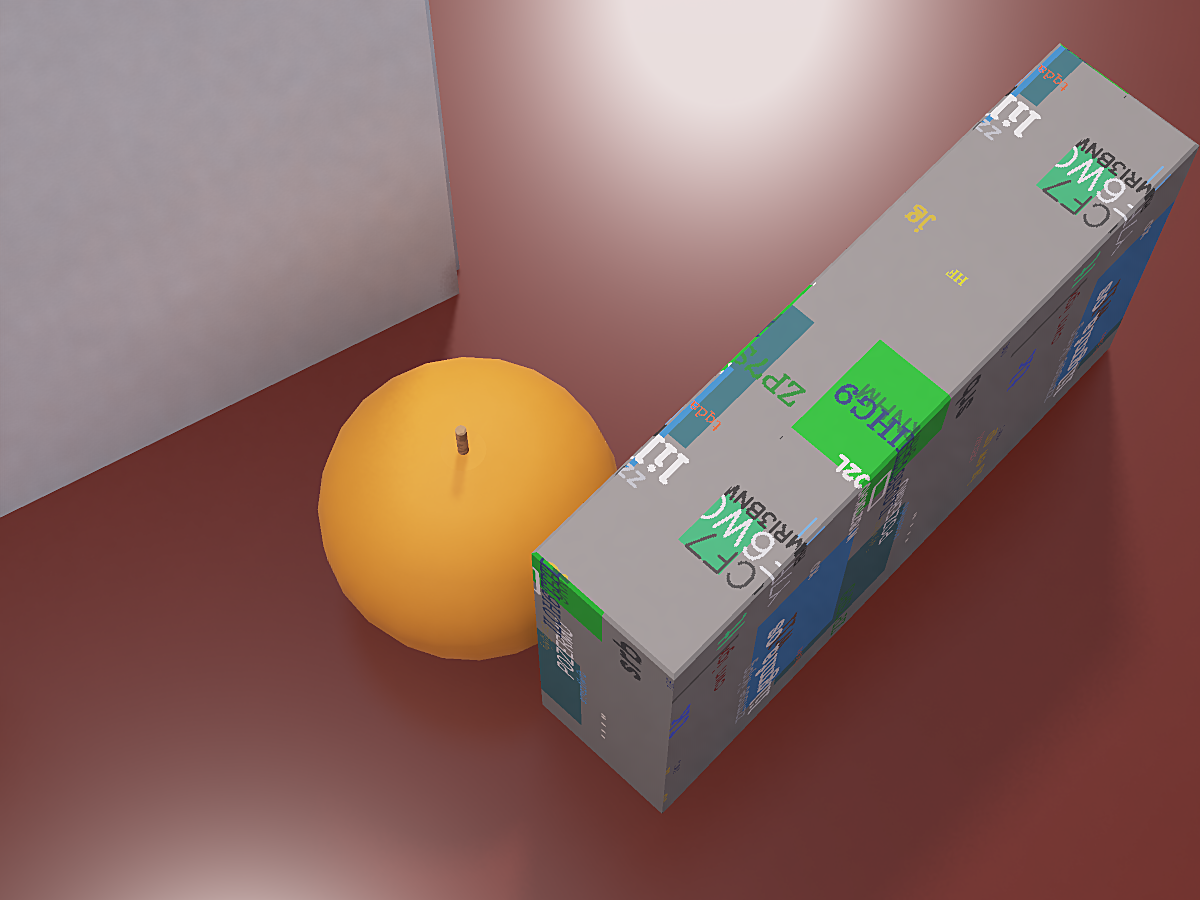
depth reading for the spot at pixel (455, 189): 60 centimetres.
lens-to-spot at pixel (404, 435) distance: 50 centimetres.
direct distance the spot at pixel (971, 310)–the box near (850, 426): 4 centimetres.
